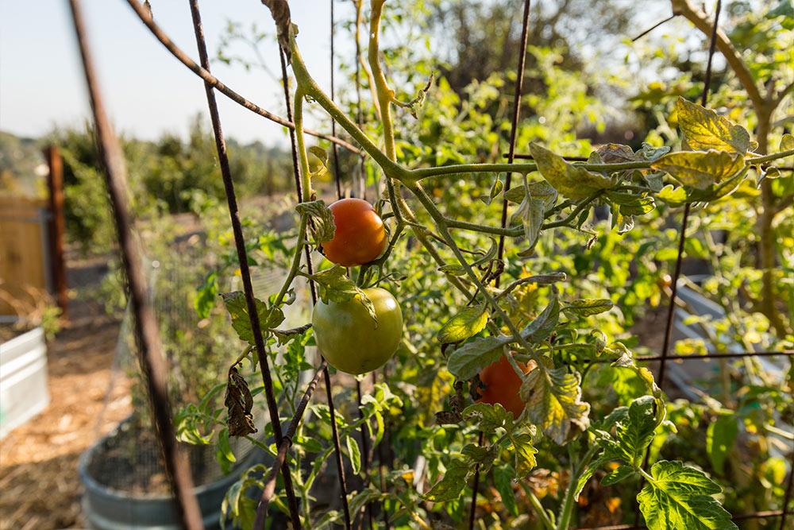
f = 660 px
- the ripening tomato located at 358,331 width estimate: 3 in.
- the red tomato located at 355,234 span across: 2 in.
- length (the yellowing leaf located at 700,167): 2 in.
- distance camera to the ripening tomato located at 358,331: 20 in.
- dist the yellowing leaf located at 700,167 to the ripening tomato located at 358,331: 10 in.
